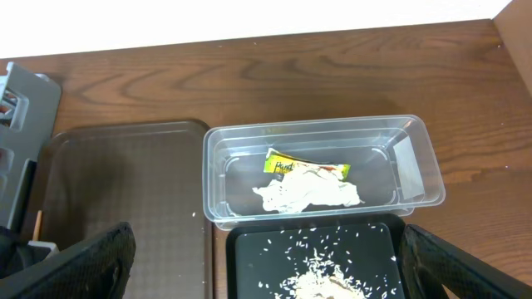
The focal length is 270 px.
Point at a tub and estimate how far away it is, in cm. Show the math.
Position in the image: (416, 136)
Endpoints: (203, 179), (437, 161)
Span in pixels = √((437 - 203)² + (179 - 161)²) = 235 px
Actual span ≈ 31.6 cm
Depth = focal length × actual span / span in pixels = 270 × 31.6 / 235 = 36.3 cm
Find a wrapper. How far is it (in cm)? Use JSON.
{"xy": [303, 166], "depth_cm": 44.2}
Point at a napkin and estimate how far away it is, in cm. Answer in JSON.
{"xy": [307, 193], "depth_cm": 42.9}
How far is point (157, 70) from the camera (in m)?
0.549
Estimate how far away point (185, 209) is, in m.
0.447
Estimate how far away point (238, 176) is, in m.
0.461
